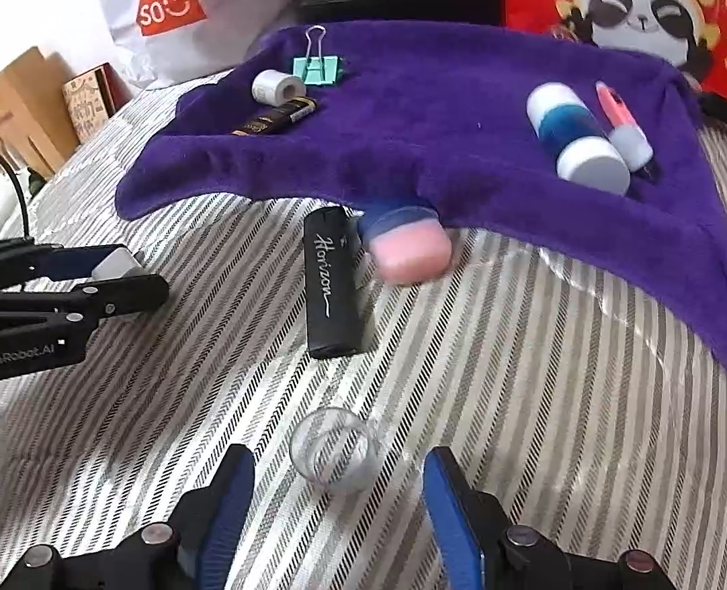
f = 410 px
> which one closer to camera, the surface at (543, 397) or the surface at (126, 404)? Tell me briefly.
The closer one is the surface at (543, 397).
> depth from camera for the surface at (618, 360)
Tell me briefly.
Close to 14.2 cm.
> Please tell me whether the surface at (392, 424) or the surface at (204, 313) is farther from the camera. Tell me briefly.
I'd go with the surface at (204, 313).
